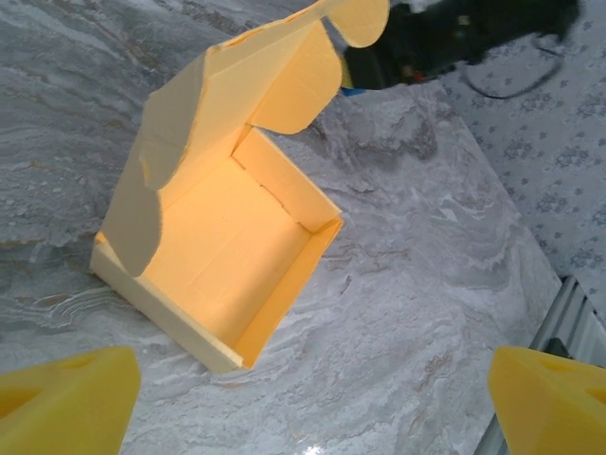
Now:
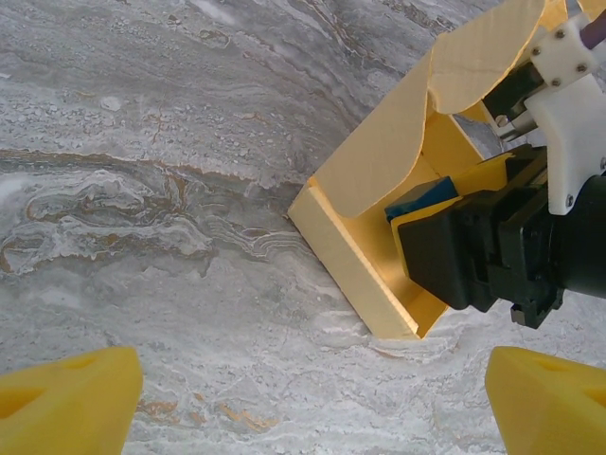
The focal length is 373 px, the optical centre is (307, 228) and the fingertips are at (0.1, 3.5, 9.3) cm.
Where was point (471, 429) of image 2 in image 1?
[327, 426]
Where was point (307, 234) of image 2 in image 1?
[117, 287]
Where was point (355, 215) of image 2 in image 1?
[140, 273]
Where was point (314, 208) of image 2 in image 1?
[110, 264]
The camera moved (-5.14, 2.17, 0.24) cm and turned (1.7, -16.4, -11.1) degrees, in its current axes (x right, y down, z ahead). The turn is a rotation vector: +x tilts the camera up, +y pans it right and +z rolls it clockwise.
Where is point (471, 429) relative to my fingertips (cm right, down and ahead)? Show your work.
In image 1: (327, 426)
Lens distortion: small
With the camera's turn undone = (327, 426) rotated by (-1.7, 16.4, 11.1) degrees = (396, 460)
Shift in x = 396 - 471 = -75 px
Pixels from centre = 396 - 307 = 89 px
Depth = (focal length · move right - pixels from centre · move ahead) / shift = (373 · (-5.14) - 89 · 0.24) / (-75) = (-1917.22 - 21.36) / (-75) = -1938.58 / (-75) = 25.8 cm
Right of the camera ≈ 11.5 cm
Down from the camera ≈ 14.1 cm
Offset = (right, down, depth) - fingertips = (11.5, 14.1, 25.8) - (0.1, 3.5, 9.3) = (11.4, 10.6, 16.5) cm
If I closed now, would that point be between the fingertips? no
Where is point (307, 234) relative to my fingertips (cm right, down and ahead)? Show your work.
In image 1: (117, 287)
Lens distortion: small
With the camera's turn undone = (117, 287) rotated by (-1.7, 16.4, 11.1) degrees = (228, 268)
Shift in x = 228 - 307 = -79 px
Pixels from centre = 228 - 307 = -79 px
Depth = (focal length · move right - pixels from centre · move ahead) / shift = (373 · (-5.14) - (-79) · 0.24) / (-79) = (-1917.22 - (-18.96)) / (-79) = -1898.26 / (-79) = 24.0 cm
Right of the camera = (x - centre x) · depth / focal length = (307 - 307) · 24.0 / 373 = 0.0 cm
Down from the camera = (y - centre y) · depth / focal length = (234 - 228) · 24.0 / 373 = 0.4 cm
Offset = (right, down, depth) - fingertips = (0.0, 0.4, 24.0) - (0.1, 3.5, 9.3) = (-0.1, -3.1, 14.7) cm
If I closed now, would that point be between the fingertips? no
